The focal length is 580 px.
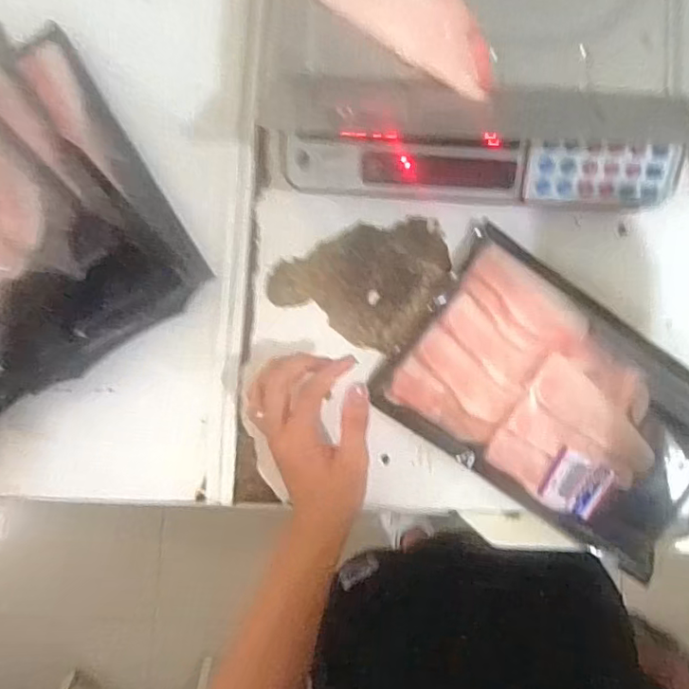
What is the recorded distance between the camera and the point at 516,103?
469 mm

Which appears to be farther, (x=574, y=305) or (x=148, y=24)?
(x=148, y=24)

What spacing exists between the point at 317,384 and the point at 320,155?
201 mm

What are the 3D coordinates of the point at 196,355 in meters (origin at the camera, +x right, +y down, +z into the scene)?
(-0.133, 0.011, 0.549)

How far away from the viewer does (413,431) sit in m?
0.521

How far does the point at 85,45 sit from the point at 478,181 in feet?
1.290

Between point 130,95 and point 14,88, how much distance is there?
0.092m

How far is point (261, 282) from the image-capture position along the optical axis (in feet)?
1.815

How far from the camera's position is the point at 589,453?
486 millimetres

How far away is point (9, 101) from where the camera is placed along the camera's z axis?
1.765 feet

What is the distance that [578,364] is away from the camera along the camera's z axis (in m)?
0.490

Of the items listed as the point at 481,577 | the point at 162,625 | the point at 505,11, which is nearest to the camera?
the point at 505,11

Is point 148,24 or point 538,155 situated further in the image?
point 148,24

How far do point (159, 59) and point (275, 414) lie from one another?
0.372 m

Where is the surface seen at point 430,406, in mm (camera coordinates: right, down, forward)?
(78, 55, 509)

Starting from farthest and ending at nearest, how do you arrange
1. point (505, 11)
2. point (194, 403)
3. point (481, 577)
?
1. point (481, 577)
2. point (194, 403)
3. point (505, 11)

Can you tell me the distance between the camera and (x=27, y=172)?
0.490m

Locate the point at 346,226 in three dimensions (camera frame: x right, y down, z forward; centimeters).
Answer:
(0.4, -11.1, 55.8)

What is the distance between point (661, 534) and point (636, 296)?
0.221 metres

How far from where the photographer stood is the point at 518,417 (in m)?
0.487

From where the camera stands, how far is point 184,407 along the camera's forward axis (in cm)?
55.0

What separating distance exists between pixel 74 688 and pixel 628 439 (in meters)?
1.583

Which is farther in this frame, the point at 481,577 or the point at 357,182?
the point at 481,577
